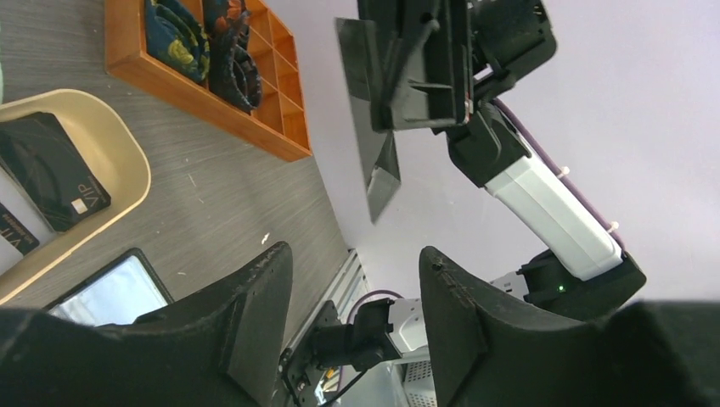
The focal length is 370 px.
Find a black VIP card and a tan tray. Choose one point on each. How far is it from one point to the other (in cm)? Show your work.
Black VIP card: pixel (41, 158), depth ≈ 27.5 cm
Tan tray: pixel (104, 140), depth ≈ 31.9 cm
Difference in the image plane ≈ 2.8 cm
Depth difference = 31.9 − 27.5 = 4.4 cm
Total distance = √(difference in the image plane² + depth difference²) = √(2.8² + 4.4²) = 5.2 cm
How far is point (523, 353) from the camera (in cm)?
5.4
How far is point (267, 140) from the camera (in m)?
0.567
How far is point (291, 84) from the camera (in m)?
0.680
